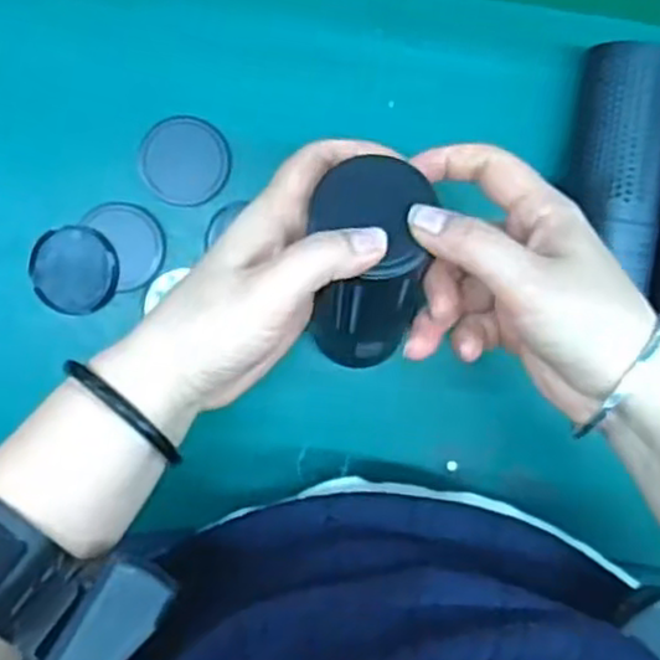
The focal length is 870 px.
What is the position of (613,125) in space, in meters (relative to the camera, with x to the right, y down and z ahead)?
(0.156, -0.112, 0.467)

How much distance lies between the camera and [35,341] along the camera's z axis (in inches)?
19.98

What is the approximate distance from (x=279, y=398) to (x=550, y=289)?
0.233 meters

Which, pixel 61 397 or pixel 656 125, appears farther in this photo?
pixel 656 125

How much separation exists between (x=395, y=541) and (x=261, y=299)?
12.3 centimetres

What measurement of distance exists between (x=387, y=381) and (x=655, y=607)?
241mm

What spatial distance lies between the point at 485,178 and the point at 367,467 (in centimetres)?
21.7

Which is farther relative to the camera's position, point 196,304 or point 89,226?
point 89,226

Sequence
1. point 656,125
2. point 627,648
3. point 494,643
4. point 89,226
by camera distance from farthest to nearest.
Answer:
point 89,226, point 656,125, point 627,648, point 494,643

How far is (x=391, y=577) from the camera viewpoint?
0.337 meters

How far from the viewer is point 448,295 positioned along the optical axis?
0.362 m

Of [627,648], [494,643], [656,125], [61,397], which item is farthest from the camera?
[656,125]

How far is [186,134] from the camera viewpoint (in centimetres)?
51.4

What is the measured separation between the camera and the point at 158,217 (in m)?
0.507

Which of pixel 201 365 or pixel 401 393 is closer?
pixel 201 365

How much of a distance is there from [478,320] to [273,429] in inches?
7.06

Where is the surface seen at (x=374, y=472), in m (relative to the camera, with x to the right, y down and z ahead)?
(0.027, 0.085, 0.521)

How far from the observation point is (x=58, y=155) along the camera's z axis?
0.547 metres

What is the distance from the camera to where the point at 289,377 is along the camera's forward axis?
0.526 m

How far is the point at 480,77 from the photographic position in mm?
539

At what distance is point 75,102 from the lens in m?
0.563

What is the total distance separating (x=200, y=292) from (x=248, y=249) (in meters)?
0.025

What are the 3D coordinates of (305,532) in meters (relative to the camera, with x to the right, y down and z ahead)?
(-0.010, 0.088, 0.381)
